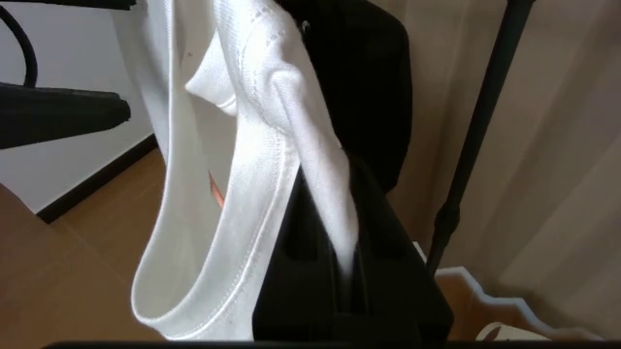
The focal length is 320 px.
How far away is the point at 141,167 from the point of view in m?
1.888

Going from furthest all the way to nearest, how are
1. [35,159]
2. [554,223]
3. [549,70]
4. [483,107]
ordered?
1. [35,159]
2. [554,223]
3. [549,70]
4. [483,107]

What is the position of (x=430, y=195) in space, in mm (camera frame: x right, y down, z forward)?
(405, 65, 1047)

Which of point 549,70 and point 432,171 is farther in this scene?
point 432,171

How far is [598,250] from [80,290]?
1857mm

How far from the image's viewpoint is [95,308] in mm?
1286

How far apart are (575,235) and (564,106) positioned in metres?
0.362

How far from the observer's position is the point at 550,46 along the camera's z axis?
1.923 ft

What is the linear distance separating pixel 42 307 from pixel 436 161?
1.674 meters

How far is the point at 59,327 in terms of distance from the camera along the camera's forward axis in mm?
1244

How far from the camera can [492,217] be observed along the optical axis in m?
0.983

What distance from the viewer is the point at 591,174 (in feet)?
2.175

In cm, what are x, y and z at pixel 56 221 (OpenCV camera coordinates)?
(-135.2, 24.3, 164.1)

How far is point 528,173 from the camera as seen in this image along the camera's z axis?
0.794m

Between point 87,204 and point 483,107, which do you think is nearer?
point 483,107

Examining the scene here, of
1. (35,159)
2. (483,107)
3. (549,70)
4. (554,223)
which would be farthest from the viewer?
(35,159)

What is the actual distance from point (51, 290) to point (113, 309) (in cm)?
33.5

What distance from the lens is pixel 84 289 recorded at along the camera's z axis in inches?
53.22

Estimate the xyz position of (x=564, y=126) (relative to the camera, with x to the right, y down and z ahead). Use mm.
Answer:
(546, -107, 661)

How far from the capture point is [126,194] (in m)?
1.763

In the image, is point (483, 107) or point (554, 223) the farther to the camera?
point (554, 223)

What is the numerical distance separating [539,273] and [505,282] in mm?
141

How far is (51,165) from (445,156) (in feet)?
5.859
